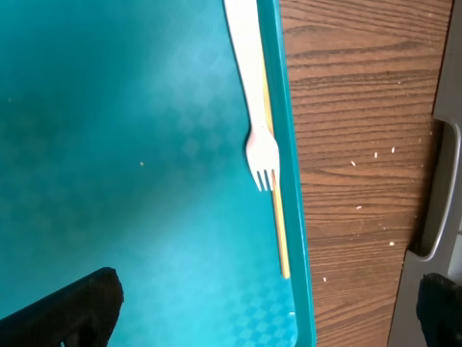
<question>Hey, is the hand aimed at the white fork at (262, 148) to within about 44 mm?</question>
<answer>Yep</answer>
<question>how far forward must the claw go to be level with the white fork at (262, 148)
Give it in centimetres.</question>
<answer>16.0</answer>
